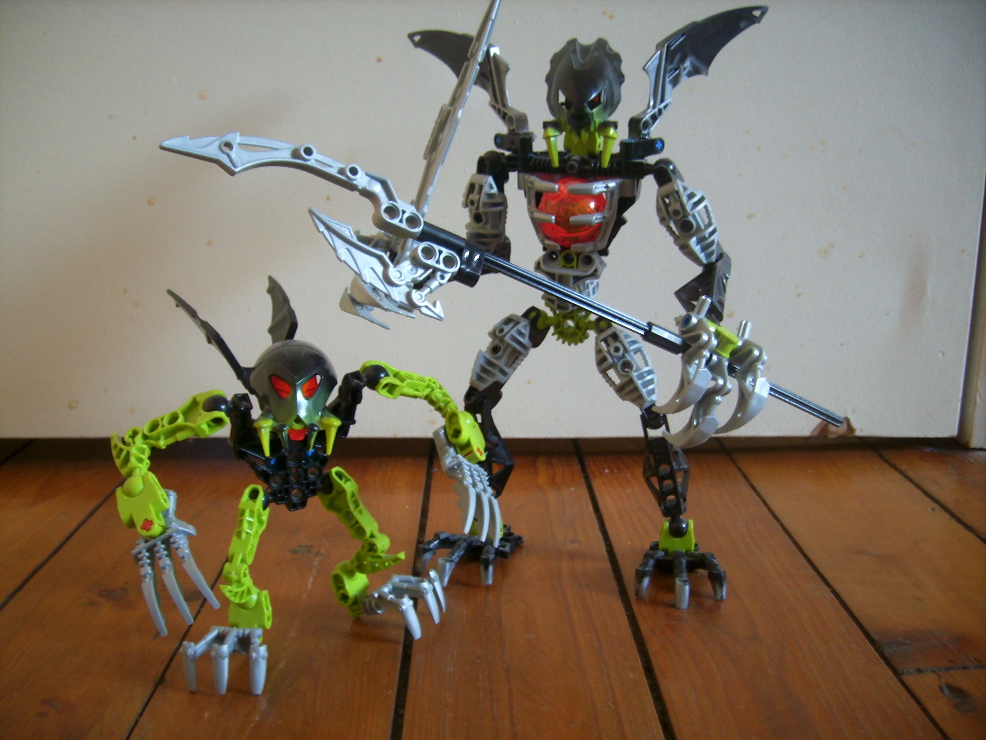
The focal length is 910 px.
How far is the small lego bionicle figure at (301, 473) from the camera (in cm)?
37.7
